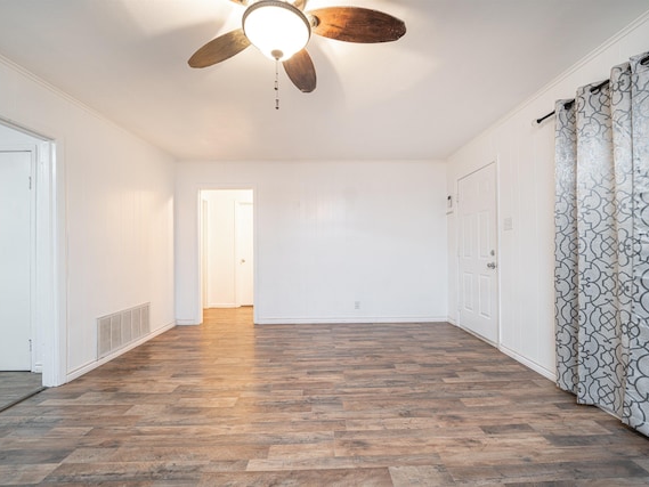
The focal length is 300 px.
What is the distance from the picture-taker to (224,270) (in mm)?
6116

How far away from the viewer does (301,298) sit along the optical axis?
15.1 feet

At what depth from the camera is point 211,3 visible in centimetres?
165

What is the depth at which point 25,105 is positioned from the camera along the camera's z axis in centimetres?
235

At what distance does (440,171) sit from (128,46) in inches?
157

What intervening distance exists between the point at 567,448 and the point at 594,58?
2.53 m

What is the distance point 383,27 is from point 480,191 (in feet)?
8.80

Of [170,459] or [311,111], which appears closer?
[170,459]

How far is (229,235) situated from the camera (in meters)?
6.13

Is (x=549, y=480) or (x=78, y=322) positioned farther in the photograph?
(x=78, y=322)

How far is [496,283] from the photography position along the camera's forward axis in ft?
10.7

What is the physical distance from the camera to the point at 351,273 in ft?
15.0

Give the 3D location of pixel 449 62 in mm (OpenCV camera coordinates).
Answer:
(895, -1287, 2122)

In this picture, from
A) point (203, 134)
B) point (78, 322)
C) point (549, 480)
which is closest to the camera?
point (549, 480)

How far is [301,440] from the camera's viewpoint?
1.78 meters

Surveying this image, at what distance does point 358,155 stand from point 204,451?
12.3 feet

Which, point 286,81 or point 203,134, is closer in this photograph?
point 286,81

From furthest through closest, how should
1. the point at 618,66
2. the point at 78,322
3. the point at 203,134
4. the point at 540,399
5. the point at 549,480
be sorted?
1. the point at 203,134
2. the point at 78,322
3. the point at 540,399
4. the point at 618,66
5. the point at 549,480

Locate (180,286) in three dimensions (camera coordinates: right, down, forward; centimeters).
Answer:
(-213, 65, 463)

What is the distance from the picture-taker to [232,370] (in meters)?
2.85

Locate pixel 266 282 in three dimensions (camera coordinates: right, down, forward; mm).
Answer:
(-860, 582, 4607)

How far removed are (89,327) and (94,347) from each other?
200mm

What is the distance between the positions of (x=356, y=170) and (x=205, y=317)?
3427 mm
